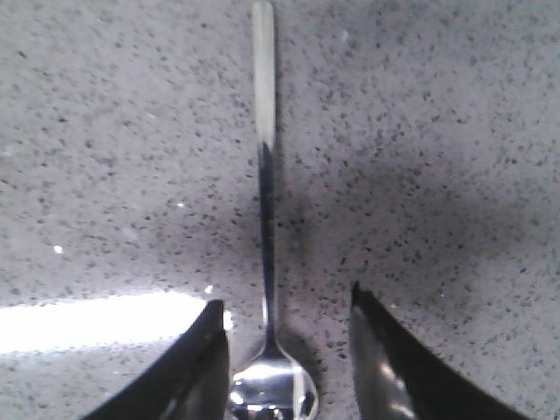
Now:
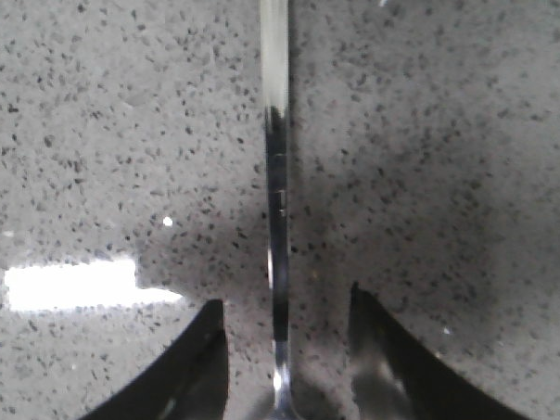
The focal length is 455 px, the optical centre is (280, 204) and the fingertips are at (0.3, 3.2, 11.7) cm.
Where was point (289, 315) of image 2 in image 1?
[276, 277]
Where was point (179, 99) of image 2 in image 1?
[191, 111]
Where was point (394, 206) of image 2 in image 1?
[356, 189]
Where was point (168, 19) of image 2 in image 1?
[184, 53]
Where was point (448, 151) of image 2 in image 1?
[396, 147]
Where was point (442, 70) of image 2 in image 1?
[389, 87]
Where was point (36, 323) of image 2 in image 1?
[72, 287]
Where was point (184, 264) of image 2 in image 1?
[192, 238]
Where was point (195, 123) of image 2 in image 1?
[203, 129]
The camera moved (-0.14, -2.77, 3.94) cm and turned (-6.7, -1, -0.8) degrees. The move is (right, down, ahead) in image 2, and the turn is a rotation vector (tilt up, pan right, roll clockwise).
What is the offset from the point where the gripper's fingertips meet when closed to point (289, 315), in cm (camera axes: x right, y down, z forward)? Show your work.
In image 1: (276, 277)
Lens distortion: small
With the camera's turn undone = (276, 277) rotated by (6.7, 1, 0.8) degrees = (283, 223)
Disparity in y = 223 - 315 = -92 px
Pixels from centre = 223 - 204 = 19 px
Depth = (focal length · move down - pixels from centre · move ahead) / disparity = (455 · (-2.77) - 19 · 3.94) / (-92) = (-1260.35 - 74.86) / (-92) = -1335.21 / (-92) = 14.5 cm
Right of the camera = (x - centre x) · depth / focal length = (289 - 280) · 14.5 / 455 = 0.3 cm
Down from the camera = (y - centre y) · depth / focal length = (315 - 204) · 14.5 / 455 = 3.5 cm
From the fingertips = (right, down, depth) - fingertips = (0.3, 3.5, 14.5) - (0.3, 3.2, 11.7) = (0.0, 0.3, 2.8) cm
Between the fingers? no
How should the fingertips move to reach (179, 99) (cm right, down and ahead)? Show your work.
In image 1: (191, 111)
Lens distortion: small
With the camera's turn undone = (191, 111) rotated by (6.7, 1, 0.8) degrees = (198, 53)
Disparity in y = 53 - 99 = -46 px
Pixels from centre = 53 - 204 = -151 px
Depth = (focal length · move down - pixels from centre · move ahead) / disparity = (455 · (-2.77) - (-151) · 3.94) / (-46) = (-1260.35 - (-594.94)) / (-46) = -665.41 / (-46) = 14.5 cm
Right of the camera = (x - centre x) · depth / focal length = (179 - 280) · 14.5 / 455 = -3.2 cm
Down from the camera = (y - centre y) · depth / focal length = (99 - 204) · 14.5 / 455 = -3.3 cm
From the fingertips = (right, down, depth) - fingertips = (-3.2, -3.3, 14.5) - (0.3, 3.2, 11.7) = (-3.5, -6.5, 2.8) cm
Between the fingers? no
